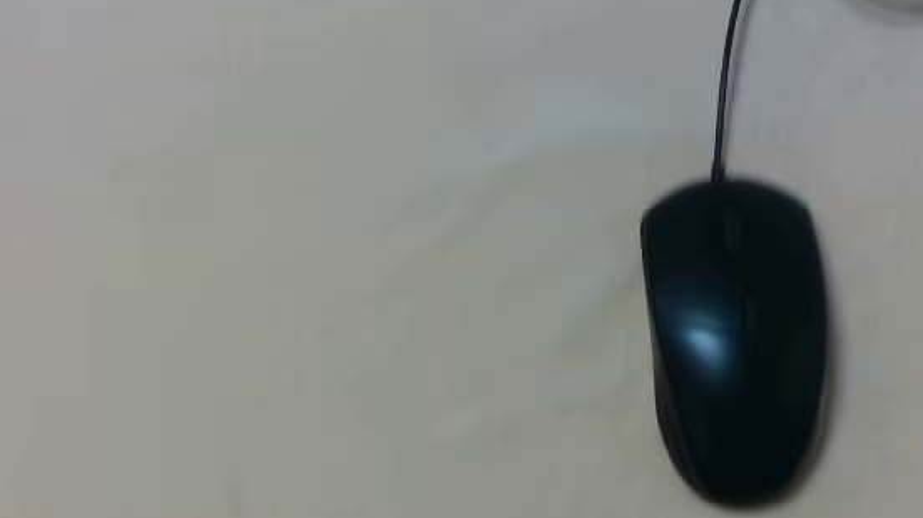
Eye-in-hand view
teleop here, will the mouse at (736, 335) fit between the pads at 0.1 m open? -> Yep.
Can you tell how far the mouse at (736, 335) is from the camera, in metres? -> 0.324 m.
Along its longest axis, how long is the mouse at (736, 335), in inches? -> 4.3 in.
